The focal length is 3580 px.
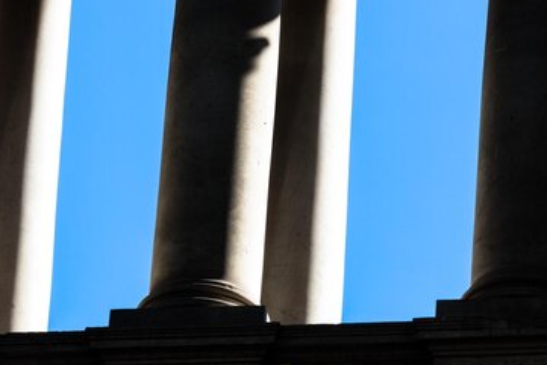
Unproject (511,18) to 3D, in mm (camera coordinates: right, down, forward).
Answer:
(3740, -2572, 56169)

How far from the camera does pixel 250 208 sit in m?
55.8

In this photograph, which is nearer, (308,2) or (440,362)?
(440,362)

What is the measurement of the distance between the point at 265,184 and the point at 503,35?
14.5ft

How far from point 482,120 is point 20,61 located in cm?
1193

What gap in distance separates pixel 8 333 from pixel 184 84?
15.9 feet

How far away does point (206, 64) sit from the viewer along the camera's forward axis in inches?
2231

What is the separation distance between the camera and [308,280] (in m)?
62.1

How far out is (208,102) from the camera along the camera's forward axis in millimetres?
56401

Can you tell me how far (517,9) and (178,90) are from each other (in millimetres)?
5532

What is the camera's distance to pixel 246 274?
55434 mm

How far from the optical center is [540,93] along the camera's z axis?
55401 millimetres

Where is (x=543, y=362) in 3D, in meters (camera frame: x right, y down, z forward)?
(4.00, 2.68, 53.08)

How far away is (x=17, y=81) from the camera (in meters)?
64.6

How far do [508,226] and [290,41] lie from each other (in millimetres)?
10324

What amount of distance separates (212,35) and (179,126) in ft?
5.24

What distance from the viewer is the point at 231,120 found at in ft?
185

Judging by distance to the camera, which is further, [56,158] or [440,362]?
[56,158]

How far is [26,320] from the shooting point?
63.3 m

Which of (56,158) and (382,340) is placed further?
(56,158)

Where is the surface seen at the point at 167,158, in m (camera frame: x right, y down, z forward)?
(-1.67, -0.38, 56.48)
